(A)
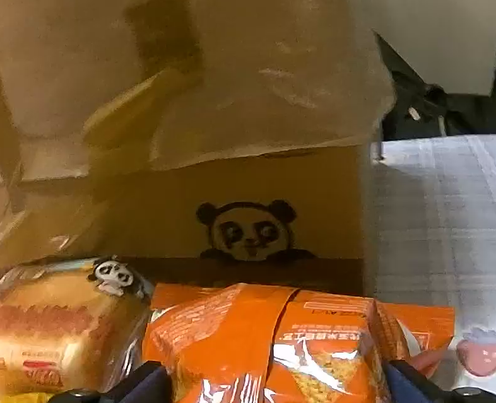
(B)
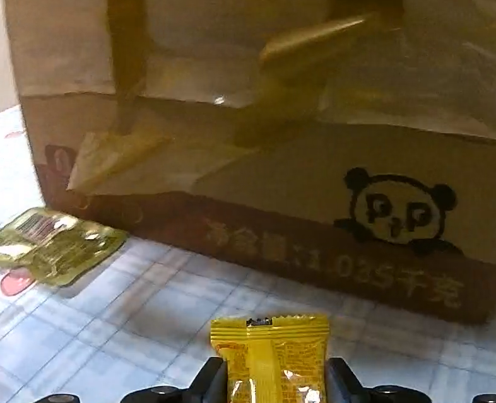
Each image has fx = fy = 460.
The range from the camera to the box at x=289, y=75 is 0.150 m.
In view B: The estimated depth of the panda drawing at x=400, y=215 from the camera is 0.185 m.
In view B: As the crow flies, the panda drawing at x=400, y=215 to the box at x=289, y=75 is 0.075 m.
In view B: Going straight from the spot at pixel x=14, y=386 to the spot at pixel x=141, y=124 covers 0.133 m.
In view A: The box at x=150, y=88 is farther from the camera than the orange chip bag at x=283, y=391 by 0.069 m.
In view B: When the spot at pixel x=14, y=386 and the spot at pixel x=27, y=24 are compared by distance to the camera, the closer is the spot at pixel x=14, y=386.
